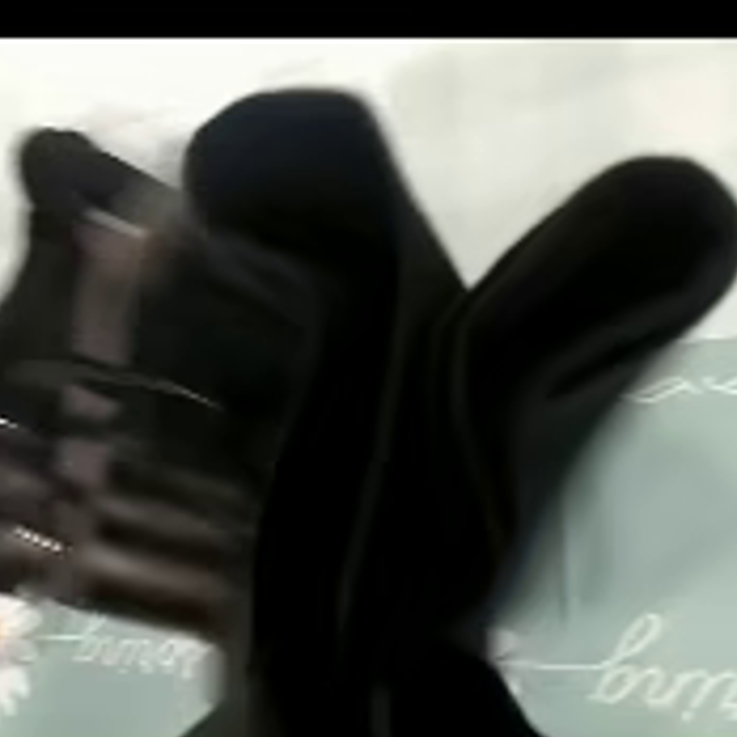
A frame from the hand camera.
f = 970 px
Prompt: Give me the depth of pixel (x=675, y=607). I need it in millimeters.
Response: Somewhere near 385 millimeters.

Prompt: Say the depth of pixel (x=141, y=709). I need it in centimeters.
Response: Its depth is about 52.5 centimeters.

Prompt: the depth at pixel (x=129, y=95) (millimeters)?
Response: It's about 610 millimeters away.

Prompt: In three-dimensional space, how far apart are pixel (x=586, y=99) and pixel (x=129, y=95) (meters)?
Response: I get 0.298 meters.

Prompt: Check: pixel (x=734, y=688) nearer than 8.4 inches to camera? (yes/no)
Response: no

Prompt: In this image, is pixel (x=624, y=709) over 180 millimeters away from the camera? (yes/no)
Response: yes

